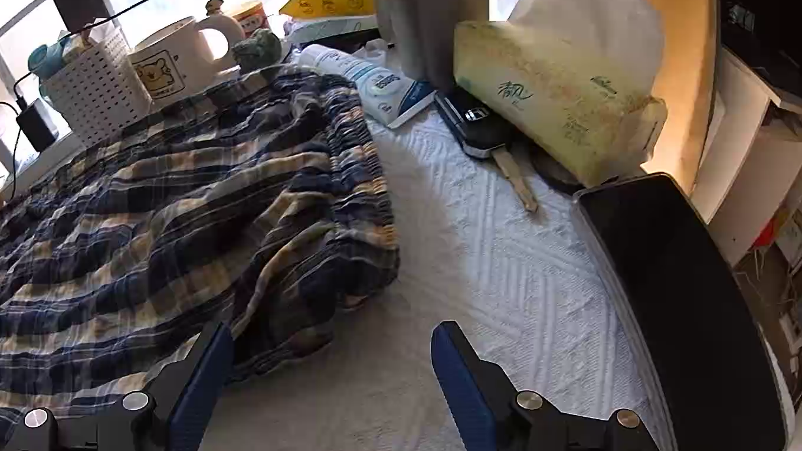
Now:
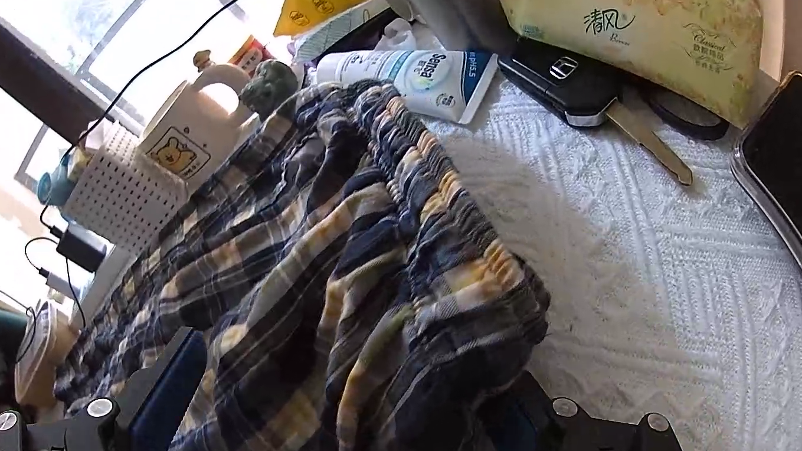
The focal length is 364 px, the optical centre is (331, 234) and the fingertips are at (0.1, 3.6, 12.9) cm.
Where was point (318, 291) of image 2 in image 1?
[262, 198]
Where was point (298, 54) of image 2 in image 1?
[291, 34]
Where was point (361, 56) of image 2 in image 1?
[339, 55]
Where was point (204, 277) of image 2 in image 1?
[158, 172]
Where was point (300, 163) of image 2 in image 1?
[266, 116]
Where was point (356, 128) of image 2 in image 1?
[322, 112]
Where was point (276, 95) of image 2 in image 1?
[261, 59]
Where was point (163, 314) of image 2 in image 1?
[112, 189]
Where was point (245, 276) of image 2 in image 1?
[191, 181]
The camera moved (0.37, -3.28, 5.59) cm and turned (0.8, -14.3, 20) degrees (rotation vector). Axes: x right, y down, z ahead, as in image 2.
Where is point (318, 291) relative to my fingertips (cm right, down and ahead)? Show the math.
Same point in image 1: (262, 198)
Lens distortion: small
Without the rotation = (262, 198) rotated by (-0.8, 14.3, -20) degrees = (345, 213)
Parallax in y = 213 − 291 = -78 px
Pixels from centre = 213 − 234 = -21 px
Depth = (focal length × move down − pixels from centre × move ahead) / parallax = (364 × (-3.28) − (-21) × 5.59) / (-78) = (-1193.92 − (-117.39)) / (-78) = -1076.53 / (-78) = 13.8 cm
Right of the camera = (x − centre x) × depth / focal length = (318 − 331) × 13.8 / 364 = -0.5 cm
Down from the camera = (y − centre y) × depth / focal length = (291 − 234) × 13.8 / 364 = 2.2 cm
From the fingertips = (right, down, depth) − fingertips = (-0.5, 2.2, 13.8) − (0.1, 3.6, 12.9) = (-0.6, -1.4, 0.9) cm
Is that point where the fingertips would close? maybe
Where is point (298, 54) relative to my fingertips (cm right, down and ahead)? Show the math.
Same point in image 1: (291, 34)
Lens distortion: too large to triangulate
Depth ≈ 26.6 cm
Right of the camera ≈ -2.6 cm
Down from the camera ≈ -14.5 cm
From the fingertips = (right, down, depth) − fingertips = (-2.6, -14.5, 26.6) − (0.1, 3.6, 12.9) = (-2.7, -18.1, 13.7) cm
Is that point where the fingertips would close? no
